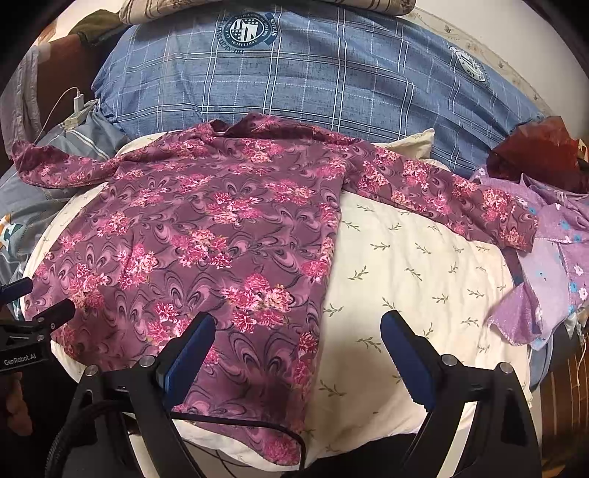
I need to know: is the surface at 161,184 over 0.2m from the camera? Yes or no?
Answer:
yes
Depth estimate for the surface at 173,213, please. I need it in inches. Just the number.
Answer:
10.8
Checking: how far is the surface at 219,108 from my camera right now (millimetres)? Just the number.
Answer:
450
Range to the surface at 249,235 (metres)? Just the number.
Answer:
0.259
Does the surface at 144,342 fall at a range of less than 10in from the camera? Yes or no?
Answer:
yes
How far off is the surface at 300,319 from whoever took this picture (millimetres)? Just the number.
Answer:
205
